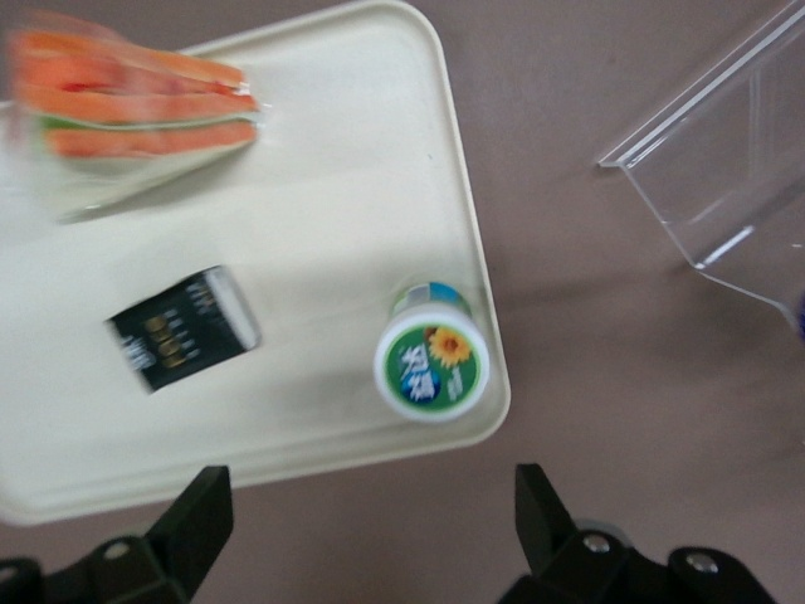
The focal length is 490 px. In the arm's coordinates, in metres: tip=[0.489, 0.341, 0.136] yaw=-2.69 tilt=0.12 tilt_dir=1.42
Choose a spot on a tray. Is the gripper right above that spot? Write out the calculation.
Tray: at (345, 210)
Where the gripper would land: (398, 380)
Offset right in the picture ≈ -0.037 m
Offset up in the picture ≈ 0.077 m
Picture right, in the arm's axes = (cos(yaw), sin(yaw)) = (cos(-2.69), sin(-2.69)) = (-0.900, -0.436)
Picture up, in the arm's axes = (-sin(yaw), cos(yaw)) = (0.436, -0.900)
Move = offset right · picture right + offset up · picture up = -0.037 · (-0.900, -0.436) + 0.077 · (0.436, -0.900) = (0.067, -0.053) m
Target = tip + move = (0.489, 0.341) + (0.067, -0.053) = (0.556, 0.288) m
Length of the move = √(0.067² + (-0.053)²) = 0.085 m
Lined up (within 0.02 m)? 0.085 ≥ 0.02, so no
